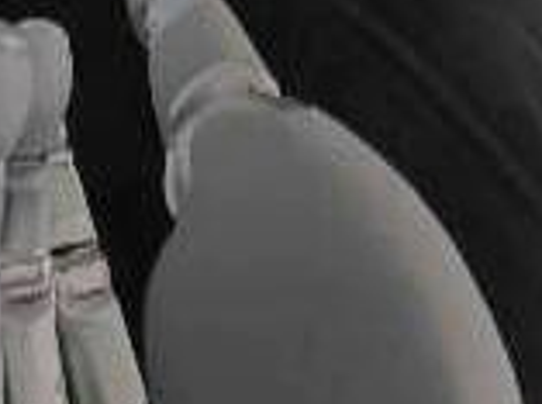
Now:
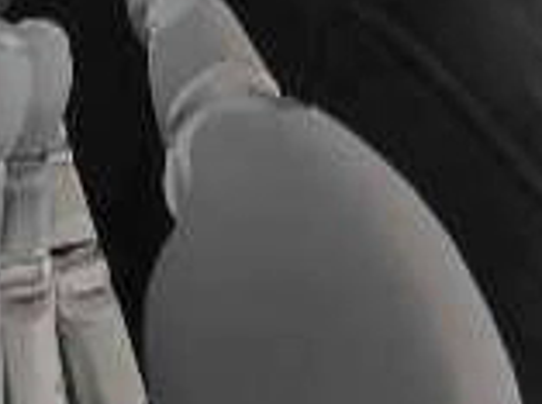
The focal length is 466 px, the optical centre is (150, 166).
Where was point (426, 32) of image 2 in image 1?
[411, 31]
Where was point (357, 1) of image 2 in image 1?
out of view
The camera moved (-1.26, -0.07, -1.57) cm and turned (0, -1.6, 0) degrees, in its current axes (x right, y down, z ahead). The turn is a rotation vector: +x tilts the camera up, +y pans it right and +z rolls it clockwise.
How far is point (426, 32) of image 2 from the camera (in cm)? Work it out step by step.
Match in image 1: (411, 31)
Lens distortion: too large to triangulate
Depth ≈ 104.1 cm
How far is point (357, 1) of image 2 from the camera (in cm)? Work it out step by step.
Match in image 1: out of view, so can't triangulate
Depth ≈ 99.3 cm
